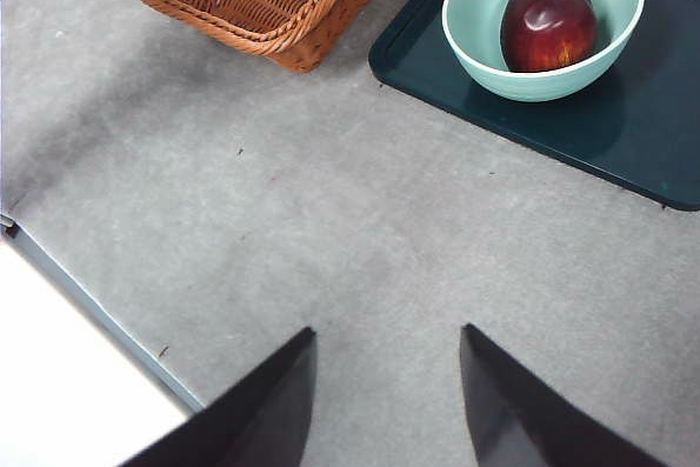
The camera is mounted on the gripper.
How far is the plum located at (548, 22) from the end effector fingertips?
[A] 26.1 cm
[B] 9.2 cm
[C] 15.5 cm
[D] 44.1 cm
[A]
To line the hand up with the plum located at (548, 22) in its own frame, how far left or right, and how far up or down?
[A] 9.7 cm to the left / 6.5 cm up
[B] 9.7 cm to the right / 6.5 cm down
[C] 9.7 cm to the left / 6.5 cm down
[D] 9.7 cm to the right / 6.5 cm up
[D]
